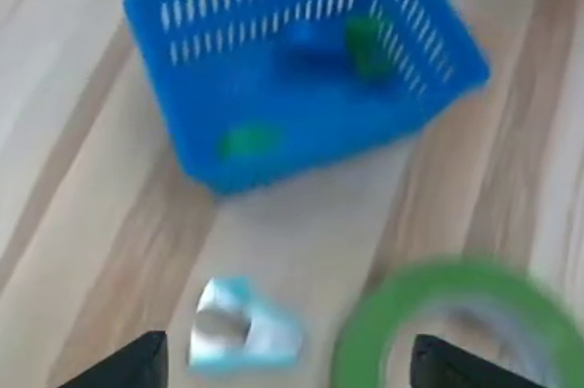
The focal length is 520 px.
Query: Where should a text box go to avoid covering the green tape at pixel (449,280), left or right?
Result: left
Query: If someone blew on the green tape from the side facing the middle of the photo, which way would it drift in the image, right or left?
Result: right
